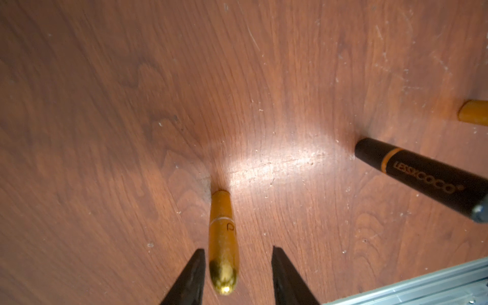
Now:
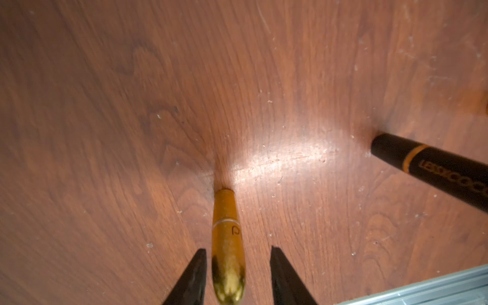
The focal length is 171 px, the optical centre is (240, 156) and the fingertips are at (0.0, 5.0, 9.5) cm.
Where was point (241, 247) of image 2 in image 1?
[235, 242]
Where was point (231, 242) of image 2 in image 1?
[226, 237]
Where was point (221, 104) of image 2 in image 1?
[216, 113]
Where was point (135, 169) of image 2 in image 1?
[137, 173]
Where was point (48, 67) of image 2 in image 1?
[61, 82]
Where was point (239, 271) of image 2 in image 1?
[233, 262]
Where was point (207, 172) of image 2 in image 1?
[204, 174]
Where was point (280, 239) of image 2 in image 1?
[274, 238]
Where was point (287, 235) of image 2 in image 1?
[280, 234]
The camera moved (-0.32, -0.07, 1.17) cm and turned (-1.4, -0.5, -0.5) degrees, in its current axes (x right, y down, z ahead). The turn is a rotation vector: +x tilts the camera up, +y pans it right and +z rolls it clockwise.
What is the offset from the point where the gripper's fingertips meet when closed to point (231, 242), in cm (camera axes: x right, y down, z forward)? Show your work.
In image 1: (226, 237)
Lens distortion: small
With the camera's turn undone = (226, 237) rotated by (1.4, 0.5, 0.5) degrees = (227, 232)
Disparity in y = 232 − 242 = -10 px
Pixels from centre = 232 − 156 = 76 px
Depth = (focal length × move down − pixels from centre × move ahead) ÷ disparity = (171 × (-0.07) − 76 × 1.17) ÷ (-10) = (-11.97 − 88.92) ÷ (-10) = -100.89 ÷ (-10) = 10.1 cm
Right of the camera ≈ -0.5 cm
Down from the camera ≈ 4.7 cm
Offset = (right, down, depth) − fingertips = (-0.5, 4.7, 10.1) − (0.0, 5.0, 9.5) = (-0.5, -0.3, 0.6) cm
If I closed now, would that point be between the fingertips? maybe
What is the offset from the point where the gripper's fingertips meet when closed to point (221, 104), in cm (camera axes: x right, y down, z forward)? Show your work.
In image 1: (216, 113)
Lens distortion: small
With the camera's turn undone = (216, 113) rotated by (1.4, 0.5, 0.5) degrees = (218, 108)
Disparity in y = 108 − 104 = 4 px, too small to triangulate
Depth by eye ≈ 11.5 cm
Right of the camera ≈ -1.3 cm
Down from the camera ≈ -3.3 cm
Offset = (right, down, depth) − fingertips = (-1.3, -3.3, 11.5) − (0.0, 5.0, 9.5) = (-1.3, -8.3, 2.0) cm
If I closed now, would that point be between the fingertips? no
